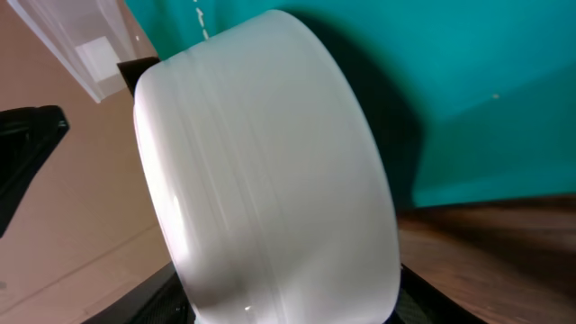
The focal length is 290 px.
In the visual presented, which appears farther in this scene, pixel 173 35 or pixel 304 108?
pixel 173 35

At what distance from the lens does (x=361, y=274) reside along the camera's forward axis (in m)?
0.068

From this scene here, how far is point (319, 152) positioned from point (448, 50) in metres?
0.034

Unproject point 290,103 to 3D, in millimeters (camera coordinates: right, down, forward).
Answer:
(1, -13, 67)

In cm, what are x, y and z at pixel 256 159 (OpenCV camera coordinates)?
(-0.7, 0.0, 6.5)

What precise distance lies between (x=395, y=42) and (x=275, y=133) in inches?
1.43

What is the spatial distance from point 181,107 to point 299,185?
3.3cm

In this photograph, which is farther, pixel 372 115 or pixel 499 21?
pixel 372 115

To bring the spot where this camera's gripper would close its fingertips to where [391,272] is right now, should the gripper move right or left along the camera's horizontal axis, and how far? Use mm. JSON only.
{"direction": "right", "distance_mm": 26}

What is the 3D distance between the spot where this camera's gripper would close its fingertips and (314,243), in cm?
3.4

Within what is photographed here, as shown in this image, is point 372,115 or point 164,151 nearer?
point 164,151

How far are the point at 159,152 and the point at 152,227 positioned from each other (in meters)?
0.750

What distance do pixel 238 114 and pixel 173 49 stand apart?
19.9cm

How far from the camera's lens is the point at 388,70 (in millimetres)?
75

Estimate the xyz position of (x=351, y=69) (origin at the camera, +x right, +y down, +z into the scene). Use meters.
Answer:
(0.019, -0.027, 0.086)

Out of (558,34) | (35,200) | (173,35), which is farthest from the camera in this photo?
(35,200)

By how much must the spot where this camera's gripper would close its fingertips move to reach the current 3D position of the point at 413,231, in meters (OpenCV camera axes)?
(0.048, -0.008, 0.015)

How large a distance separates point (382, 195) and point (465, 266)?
0.182 feet

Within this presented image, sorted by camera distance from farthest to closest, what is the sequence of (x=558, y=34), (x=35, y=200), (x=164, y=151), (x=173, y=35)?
1. (x=35, y=200)
2. (x=173, y=35)
3. (x=164, y=151)
4. (x=558, y=34)

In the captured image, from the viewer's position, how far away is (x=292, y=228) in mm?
65

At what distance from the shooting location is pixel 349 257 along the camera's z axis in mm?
67

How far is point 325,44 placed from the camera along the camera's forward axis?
0.294 feet

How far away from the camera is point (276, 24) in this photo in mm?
77

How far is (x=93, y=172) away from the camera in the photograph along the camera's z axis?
2.158 ft

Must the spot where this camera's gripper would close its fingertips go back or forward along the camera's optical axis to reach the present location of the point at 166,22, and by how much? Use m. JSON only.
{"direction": "forward", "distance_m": 0.123}

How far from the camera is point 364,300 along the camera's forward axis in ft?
0.232

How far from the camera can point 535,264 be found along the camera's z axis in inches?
2.91
